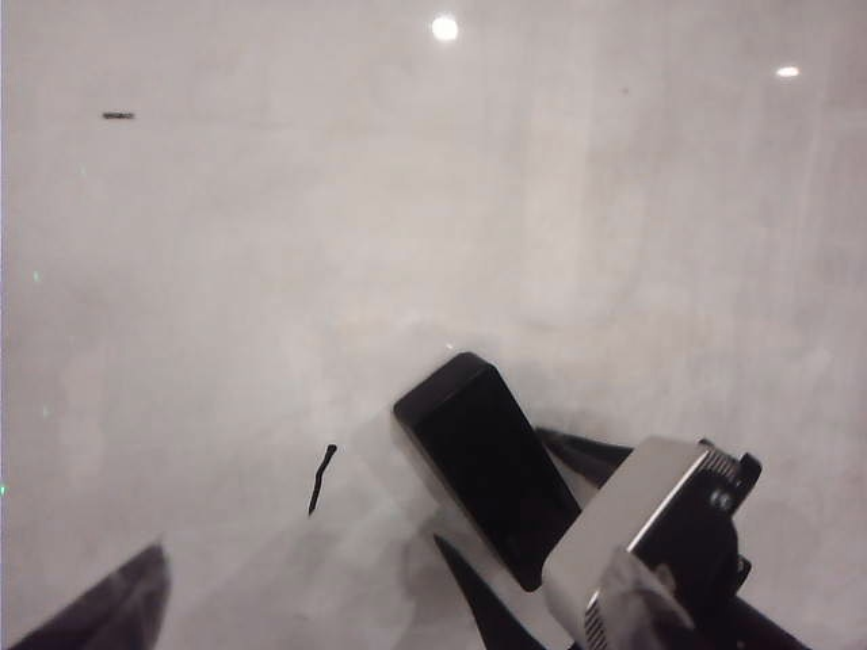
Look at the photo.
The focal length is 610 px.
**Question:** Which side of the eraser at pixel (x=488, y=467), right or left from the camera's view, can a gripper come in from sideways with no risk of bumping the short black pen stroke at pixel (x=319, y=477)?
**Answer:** Right.

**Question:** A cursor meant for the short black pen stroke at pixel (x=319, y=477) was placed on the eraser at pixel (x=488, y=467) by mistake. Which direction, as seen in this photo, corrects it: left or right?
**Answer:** Left.

